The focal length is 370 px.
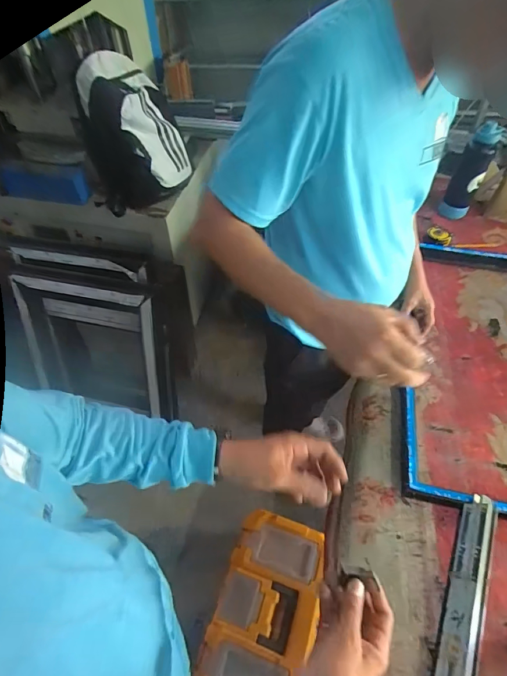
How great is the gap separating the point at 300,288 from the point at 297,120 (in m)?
0.220

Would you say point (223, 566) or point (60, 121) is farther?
point (223, 566)

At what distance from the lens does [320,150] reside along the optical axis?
1.687 feet

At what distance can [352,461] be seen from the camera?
782mm

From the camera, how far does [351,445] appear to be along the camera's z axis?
2.646 ft

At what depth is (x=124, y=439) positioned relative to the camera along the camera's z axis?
46.9 cm

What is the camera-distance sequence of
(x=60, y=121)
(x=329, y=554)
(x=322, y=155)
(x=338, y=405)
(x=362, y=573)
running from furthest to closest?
(x=338, y=405) → (x=60, y=121) → (x=329, y=554) → (x=322, y=155) → (x=362, y=573)

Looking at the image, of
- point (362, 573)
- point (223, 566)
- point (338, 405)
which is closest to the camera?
point (362, 573)

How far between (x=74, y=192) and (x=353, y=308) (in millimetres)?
1215

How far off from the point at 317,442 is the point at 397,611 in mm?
363

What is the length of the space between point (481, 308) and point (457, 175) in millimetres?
513

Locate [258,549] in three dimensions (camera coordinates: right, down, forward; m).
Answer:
(0.015, 0.649, 1.129)

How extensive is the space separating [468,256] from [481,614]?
0.967m

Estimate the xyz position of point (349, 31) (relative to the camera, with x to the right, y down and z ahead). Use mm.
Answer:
(110, -353, 425)

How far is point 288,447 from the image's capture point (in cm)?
46.4

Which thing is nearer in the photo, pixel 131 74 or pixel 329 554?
pixel 329 554

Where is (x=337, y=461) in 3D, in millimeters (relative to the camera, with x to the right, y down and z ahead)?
(109, 160, 477)

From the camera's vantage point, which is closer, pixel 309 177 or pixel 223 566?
pixel 309 177

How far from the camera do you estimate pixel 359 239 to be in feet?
2.003

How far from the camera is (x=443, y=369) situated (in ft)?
2.971

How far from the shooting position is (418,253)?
87.9 centimetres

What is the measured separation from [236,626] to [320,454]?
855 millimetres

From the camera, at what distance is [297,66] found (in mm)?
453
